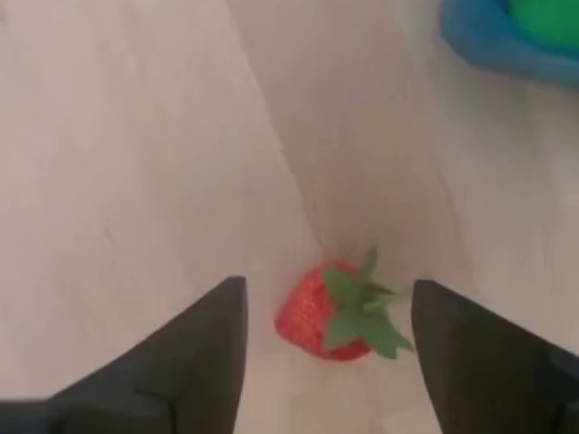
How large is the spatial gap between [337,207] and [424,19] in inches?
2.69

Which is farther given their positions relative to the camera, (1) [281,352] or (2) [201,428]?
(1) [281,352]

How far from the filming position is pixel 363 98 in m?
0.17

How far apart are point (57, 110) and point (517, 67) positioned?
15.1 centimetres

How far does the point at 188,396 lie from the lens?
0.196 feet

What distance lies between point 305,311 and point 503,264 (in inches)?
2.83

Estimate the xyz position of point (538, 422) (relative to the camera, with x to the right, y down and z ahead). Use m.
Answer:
(0.034, 0.028, 0.067)

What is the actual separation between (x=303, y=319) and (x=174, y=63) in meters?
0.10

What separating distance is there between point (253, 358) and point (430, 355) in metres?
0.09

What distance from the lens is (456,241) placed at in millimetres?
174

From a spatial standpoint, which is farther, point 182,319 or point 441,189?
point 441,189

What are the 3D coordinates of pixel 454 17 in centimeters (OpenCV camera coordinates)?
(5.0, -6.1, 15.1)

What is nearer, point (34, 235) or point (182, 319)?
point (182, 319)

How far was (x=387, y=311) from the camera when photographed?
0.17 metres

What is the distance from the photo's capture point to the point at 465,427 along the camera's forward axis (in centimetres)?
8.7

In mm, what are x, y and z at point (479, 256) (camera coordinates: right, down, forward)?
(67, 14, 174)

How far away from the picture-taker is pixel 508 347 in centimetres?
7.4

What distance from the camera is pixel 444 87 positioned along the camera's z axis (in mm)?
166

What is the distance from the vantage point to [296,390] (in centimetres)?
18.4

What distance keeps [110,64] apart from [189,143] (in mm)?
38

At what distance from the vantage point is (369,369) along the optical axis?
182mm
